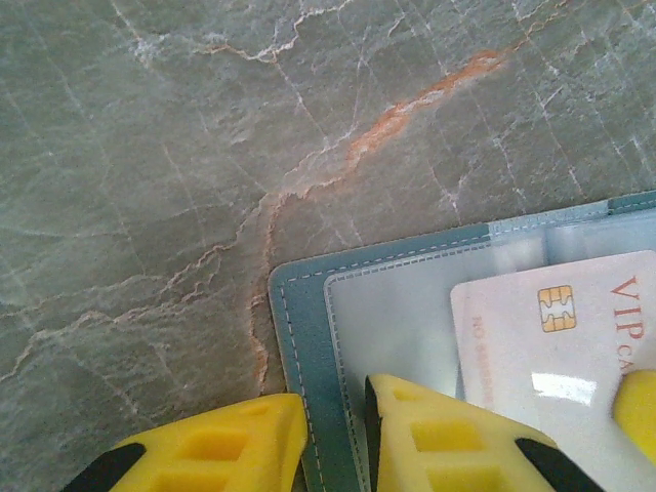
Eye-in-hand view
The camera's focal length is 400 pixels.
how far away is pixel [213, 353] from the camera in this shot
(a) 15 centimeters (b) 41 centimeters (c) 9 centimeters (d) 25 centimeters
(c)
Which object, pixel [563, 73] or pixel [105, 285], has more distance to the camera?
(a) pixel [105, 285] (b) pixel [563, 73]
(b)
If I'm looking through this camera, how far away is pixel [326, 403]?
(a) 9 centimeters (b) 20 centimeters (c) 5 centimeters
(a)
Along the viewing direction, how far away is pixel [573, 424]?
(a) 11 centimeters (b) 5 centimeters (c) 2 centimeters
(a)
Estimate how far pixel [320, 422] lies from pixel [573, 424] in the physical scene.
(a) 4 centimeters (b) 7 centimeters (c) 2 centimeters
(b)
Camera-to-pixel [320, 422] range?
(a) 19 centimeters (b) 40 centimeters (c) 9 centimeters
(c)
